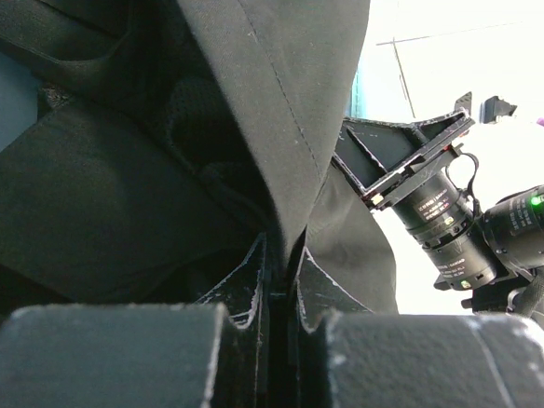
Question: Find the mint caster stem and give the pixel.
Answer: I can't spot any mint caster stem.

